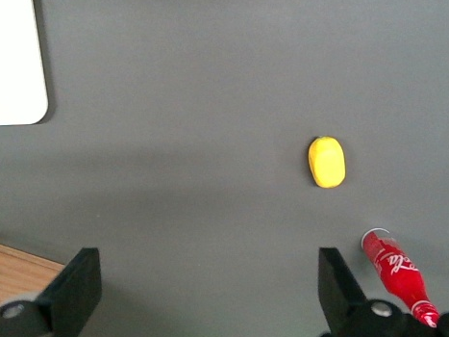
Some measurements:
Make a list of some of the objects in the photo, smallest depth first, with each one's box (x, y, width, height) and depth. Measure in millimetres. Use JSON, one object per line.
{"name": "red soda bottle", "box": [362, 228, 77, 99], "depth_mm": 495}
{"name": "yellow oval object", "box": [309, 137, 36, 51], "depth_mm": 546}

